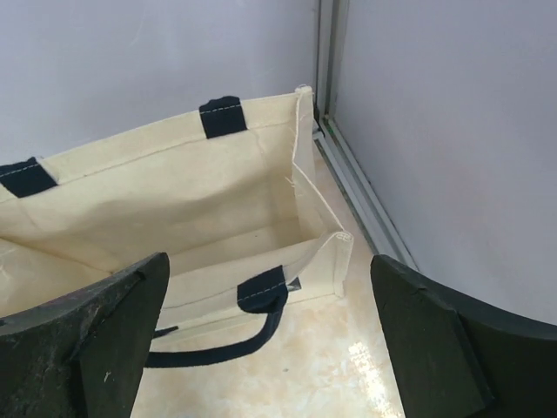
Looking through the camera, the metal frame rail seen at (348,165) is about 580mm away.
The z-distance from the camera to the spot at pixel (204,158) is 325mm.
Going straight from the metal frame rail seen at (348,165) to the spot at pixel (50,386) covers 547mm.
